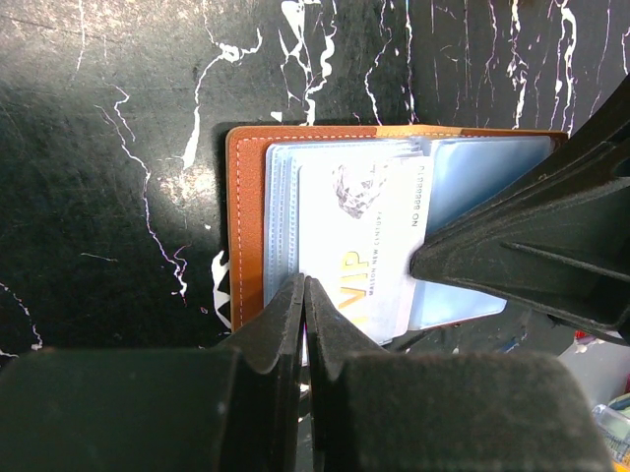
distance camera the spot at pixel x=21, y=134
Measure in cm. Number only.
9.9
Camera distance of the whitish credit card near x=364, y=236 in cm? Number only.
15.4
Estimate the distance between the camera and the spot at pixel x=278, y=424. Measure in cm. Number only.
5.7
